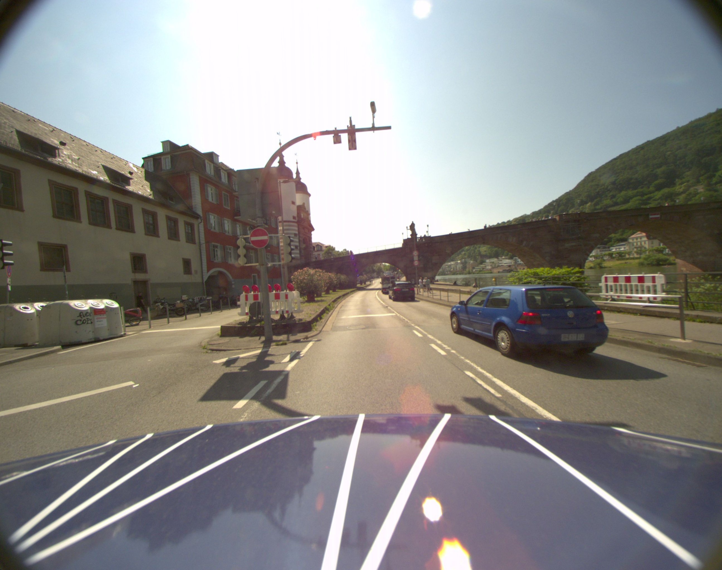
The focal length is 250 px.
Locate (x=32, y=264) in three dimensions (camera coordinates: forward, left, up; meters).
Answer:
(14.38, 18.74, 1.33)

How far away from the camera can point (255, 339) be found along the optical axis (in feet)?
27.5

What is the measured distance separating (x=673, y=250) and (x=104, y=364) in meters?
83.4

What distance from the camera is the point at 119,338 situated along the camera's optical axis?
9.83 m

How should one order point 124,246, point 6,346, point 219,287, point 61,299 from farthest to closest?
1. point 219,287
2. point 124,246
3. point 61,299
4. point 6,346

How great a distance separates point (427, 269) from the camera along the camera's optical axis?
1936 inches

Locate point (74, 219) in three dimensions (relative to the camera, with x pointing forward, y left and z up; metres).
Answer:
(16.80, 19.10, 4.52)

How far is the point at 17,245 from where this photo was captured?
13847 millimetres

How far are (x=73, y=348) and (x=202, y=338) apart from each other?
12.3 feet

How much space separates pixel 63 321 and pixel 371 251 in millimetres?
46312

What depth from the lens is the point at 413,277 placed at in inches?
1978

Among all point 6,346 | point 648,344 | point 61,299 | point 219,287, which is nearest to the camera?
point 648,344

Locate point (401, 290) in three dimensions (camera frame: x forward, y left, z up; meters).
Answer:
(20.41, -3.18, -0.20)

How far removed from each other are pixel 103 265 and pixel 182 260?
769 cm

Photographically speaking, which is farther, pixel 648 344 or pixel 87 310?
pixel 87 310

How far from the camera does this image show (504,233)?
48.5 meters

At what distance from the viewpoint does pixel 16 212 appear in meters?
13.9

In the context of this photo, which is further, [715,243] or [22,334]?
[715,243]

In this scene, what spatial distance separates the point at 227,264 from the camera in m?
33.1

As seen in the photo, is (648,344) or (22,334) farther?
(22,334)

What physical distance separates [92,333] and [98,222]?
14.7 meters

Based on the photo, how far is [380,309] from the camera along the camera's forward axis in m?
16.9

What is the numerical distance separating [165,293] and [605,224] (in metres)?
67.9
